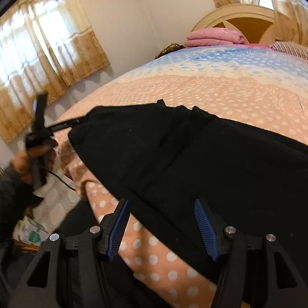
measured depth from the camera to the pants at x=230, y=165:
0.12 metres.
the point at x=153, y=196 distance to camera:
0.14 metres.
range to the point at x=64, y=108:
1.37 metres.
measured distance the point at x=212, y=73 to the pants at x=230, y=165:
0.40 metres.
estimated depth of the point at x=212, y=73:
0.39 metres.
